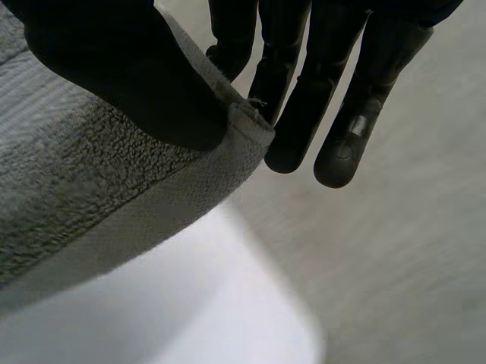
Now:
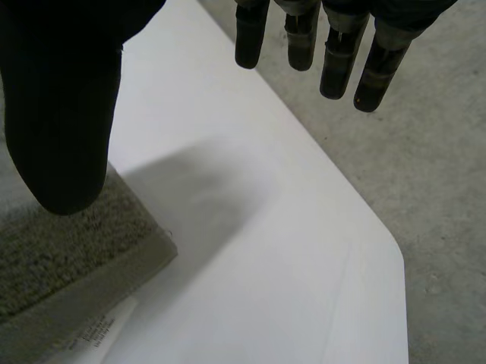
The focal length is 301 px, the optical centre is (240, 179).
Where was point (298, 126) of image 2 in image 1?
[236, 218]
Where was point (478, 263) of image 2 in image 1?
[391, 352]
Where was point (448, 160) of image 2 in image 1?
[359, 256]
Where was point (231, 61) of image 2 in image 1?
hidden
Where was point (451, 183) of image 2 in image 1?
[363, 277]
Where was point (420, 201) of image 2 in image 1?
[340, 291]
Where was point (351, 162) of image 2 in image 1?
[282, 252]
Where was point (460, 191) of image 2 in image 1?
[371, 284]
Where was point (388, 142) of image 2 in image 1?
[311, 237]
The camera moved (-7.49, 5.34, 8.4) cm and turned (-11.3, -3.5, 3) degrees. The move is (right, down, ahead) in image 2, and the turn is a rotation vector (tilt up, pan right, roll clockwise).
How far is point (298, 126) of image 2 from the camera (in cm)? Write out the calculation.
Same point in image 1: (236, 218)
Lens distortion: small
With the camera's turn undone = (236, 218) rotated by (11.3, 3.5, -3) degrees = (255, 158)
Parallax in x = 255 - 298 = -43 px
Pixels from centre = 255 - 240 = 15 px
Depth = (focal length * move right - pixels from centre * move ahead) / parallax = (301 * (-7.49) - 15 * 8.4) / (-43) = (-2254.49 - 126) / (-43) = -2380.49 / (-43) = 55.4 cm
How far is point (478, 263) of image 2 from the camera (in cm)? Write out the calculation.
Same point in image 1: (391, 352)
Lens distortion: small
With the camera's turn undone = (391, 352) rotated by (11.3, 3.5, -3) degrees = (408, 276)
Parallax in x = 408 - 478 = -70 px
Pixels from centre = 408 - 240 = 168 px
Depth = (focal length * move right - pixels from centre * move ahead) / parallax = (301 * (-7.49) - 168 * 8.4) / (-70) = (-2254.49 - 1411.2) / (-70) = -3665.69 / (-70) = 52.4 cm
